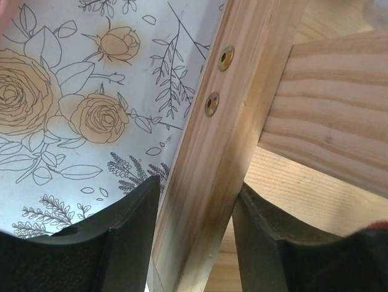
Euclidean distance to the wooden rail at (213, 132) from fingertips = 4.0 cm
